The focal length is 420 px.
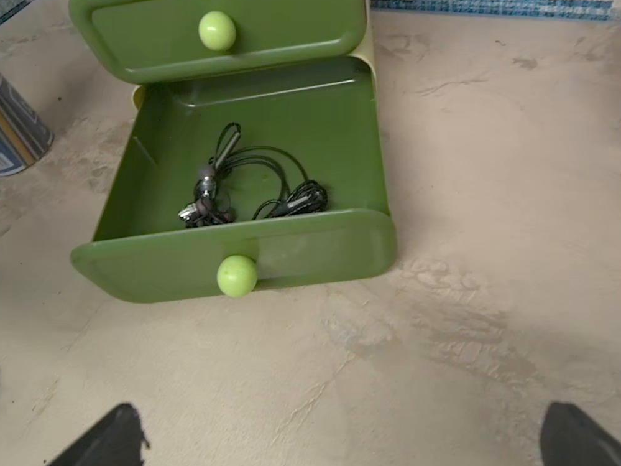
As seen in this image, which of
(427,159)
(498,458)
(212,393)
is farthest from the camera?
(427,159)

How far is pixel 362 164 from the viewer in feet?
1.121

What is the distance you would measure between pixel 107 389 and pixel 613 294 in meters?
0.324

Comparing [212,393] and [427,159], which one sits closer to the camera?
[212,393]

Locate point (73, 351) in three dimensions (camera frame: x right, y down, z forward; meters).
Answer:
(-0.163, 0.075, 0.313)

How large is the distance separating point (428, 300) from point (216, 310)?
146mm

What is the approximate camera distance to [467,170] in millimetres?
319

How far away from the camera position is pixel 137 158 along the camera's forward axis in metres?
0.348

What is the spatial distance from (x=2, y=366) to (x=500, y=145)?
397 millimetres

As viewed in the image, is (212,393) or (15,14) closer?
(212,393)

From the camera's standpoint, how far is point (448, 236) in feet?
0.961

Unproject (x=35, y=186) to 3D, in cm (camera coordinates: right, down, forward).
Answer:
(-25.9, -4.3, 41.9)

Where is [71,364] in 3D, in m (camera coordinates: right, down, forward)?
(-0.161, 0.081, 0.308)

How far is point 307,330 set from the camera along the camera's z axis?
0.282m

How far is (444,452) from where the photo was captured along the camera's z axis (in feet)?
0.746

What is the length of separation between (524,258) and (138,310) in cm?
27.2

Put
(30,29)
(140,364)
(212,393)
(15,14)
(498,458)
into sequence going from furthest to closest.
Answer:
(15,14), (30,29), (140,364), (212,393), (498,458)

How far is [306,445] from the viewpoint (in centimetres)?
24.6

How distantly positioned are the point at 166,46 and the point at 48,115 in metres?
0.256

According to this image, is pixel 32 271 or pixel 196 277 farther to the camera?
pixel 32 271

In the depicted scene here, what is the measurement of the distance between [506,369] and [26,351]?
0.323 meters

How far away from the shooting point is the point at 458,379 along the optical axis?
0.244m

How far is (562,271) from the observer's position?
10.28 inches
